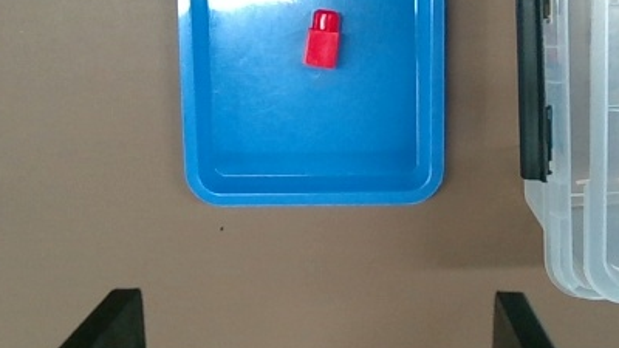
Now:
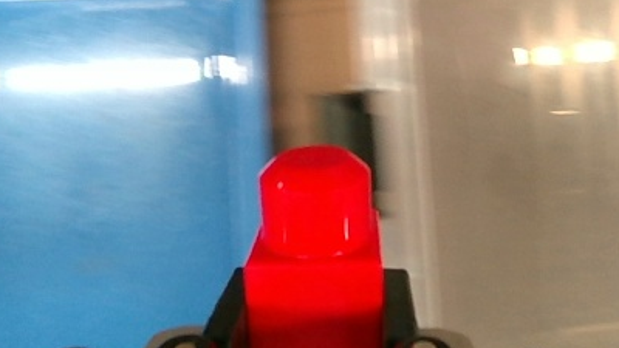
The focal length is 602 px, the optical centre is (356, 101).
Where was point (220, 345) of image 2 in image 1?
on the gripper
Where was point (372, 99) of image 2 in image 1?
out of view
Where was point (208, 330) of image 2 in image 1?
on the gripper
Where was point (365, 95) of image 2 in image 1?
out of view
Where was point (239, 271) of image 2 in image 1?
on the gripper
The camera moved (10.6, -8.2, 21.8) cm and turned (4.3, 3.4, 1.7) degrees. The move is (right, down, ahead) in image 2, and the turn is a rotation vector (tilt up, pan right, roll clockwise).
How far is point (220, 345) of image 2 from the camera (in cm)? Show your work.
Match in image 1: it moves with the camera, so can't triangulate
Estimated depth ≈ 12.4 cm
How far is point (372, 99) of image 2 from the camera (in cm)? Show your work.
Match in image 1: out of view, so can't triangulate
Estimated depth ≈ 23.9 cm
